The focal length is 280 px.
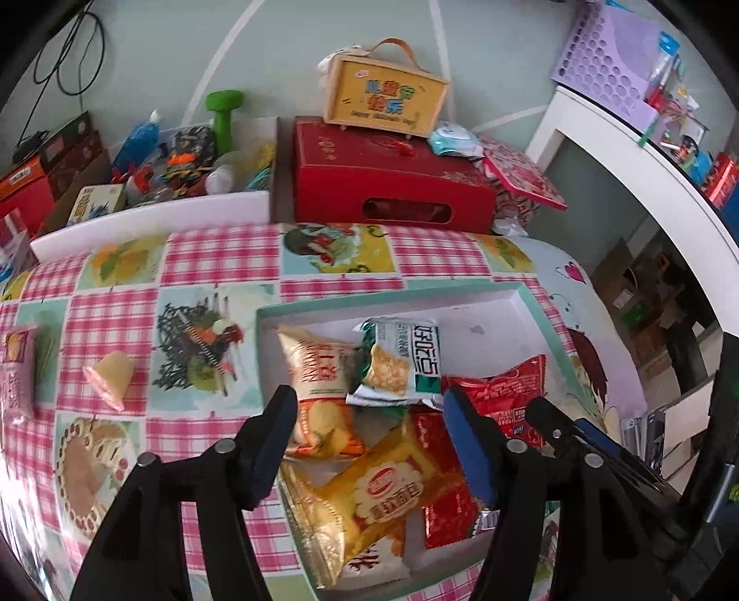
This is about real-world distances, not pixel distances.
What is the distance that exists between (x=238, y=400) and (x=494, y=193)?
480mm

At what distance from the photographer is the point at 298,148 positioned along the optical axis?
360 mm

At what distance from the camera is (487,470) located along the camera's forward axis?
2.65 inches

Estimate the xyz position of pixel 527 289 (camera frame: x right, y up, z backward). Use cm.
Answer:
(18.7, 3.4, -29.5)

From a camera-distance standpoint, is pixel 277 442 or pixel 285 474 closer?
pixel 277 442

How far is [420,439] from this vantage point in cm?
16.5

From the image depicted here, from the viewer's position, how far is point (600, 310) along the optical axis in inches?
14.12

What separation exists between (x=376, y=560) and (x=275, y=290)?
23.5cm

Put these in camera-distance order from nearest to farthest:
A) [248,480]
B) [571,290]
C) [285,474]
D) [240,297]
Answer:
[248,480] < [285,474] < [240,297] < [571,290]

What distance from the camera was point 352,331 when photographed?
0.810ft

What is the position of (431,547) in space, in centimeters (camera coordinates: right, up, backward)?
(4.6, -16.8, -15.4)

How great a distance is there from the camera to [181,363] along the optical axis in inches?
7.83

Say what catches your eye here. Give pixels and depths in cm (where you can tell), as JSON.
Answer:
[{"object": "orange-and-white packet", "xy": [318, 370], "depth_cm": 18.1}, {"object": "green-and-white packet", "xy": [404, 360], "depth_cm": 18.2}, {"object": "cone-shaped jelly cup", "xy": [111, 377]}, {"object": "red gift box", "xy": [388, 180], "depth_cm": 36.6}, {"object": "pink packet", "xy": [16, 374]}, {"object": "white shelf", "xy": [646, 152]}]

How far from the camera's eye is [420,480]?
0.136m

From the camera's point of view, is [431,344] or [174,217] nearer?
[431,344]

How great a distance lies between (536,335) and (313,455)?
270 mm

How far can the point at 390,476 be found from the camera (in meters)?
0.132

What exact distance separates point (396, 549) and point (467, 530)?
6.2cm
